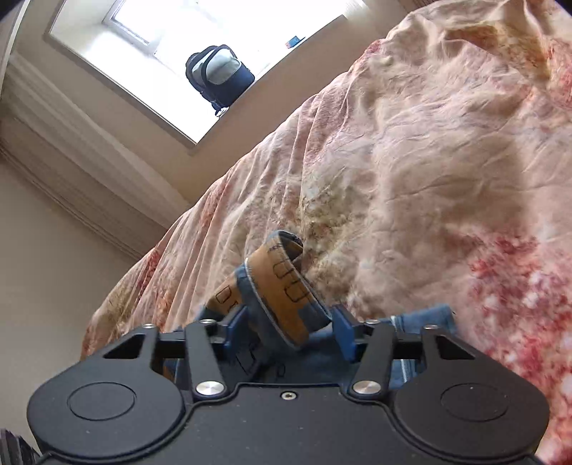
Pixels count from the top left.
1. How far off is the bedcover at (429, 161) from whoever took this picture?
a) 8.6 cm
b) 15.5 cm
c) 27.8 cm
b)
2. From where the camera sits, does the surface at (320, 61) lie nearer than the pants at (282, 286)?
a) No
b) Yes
a)
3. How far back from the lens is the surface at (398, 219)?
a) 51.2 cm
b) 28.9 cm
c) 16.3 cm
c)
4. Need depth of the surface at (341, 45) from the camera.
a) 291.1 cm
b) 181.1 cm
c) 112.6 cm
c)
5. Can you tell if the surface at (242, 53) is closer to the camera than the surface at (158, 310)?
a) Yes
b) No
b)
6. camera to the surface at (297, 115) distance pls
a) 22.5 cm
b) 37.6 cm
b)
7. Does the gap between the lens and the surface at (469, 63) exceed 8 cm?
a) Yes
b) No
a)
